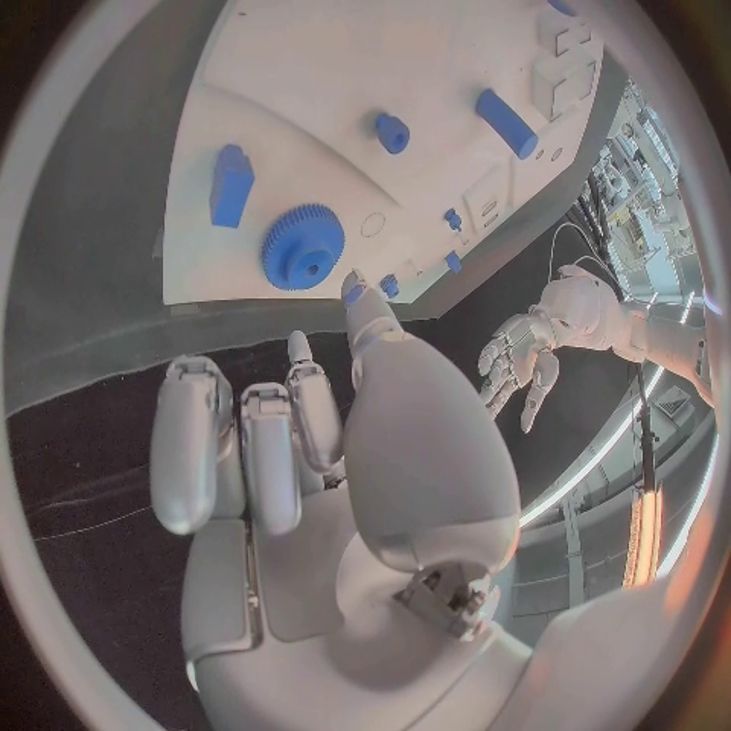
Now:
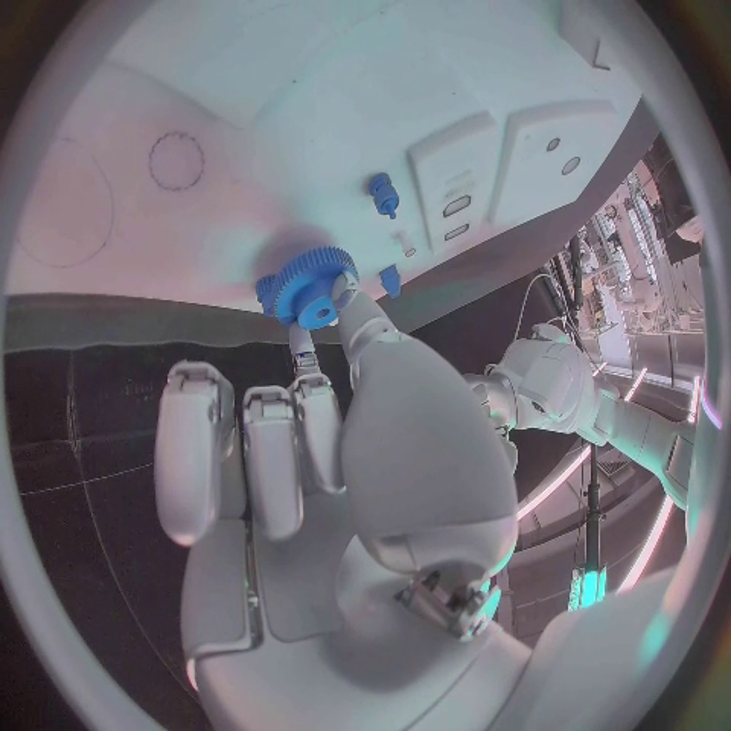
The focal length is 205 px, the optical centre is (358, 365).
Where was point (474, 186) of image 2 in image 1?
[497, 195]
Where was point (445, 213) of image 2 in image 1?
[483, 214]
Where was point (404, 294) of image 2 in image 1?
[464, 266]
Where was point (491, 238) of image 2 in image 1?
[514, 212]
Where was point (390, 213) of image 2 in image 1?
[458, 228]
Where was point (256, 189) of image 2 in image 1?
[398, 231]
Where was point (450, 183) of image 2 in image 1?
[484, 201]
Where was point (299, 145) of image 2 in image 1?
[419, 209]
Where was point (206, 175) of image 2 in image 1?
[380, 228]
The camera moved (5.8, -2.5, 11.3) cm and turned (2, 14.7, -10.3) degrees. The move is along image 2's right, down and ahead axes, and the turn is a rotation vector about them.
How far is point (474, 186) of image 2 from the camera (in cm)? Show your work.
Same point in image 1: (497, 195)
Lens distortion: too large to triangulate
Estimated depth ≈ 11.2 cm
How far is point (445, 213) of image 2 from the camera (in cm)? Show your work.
Same point in image 1: (483, 214)
Lens distortion: too large to triangulate
Estimated depth ≈ 13.4 cm
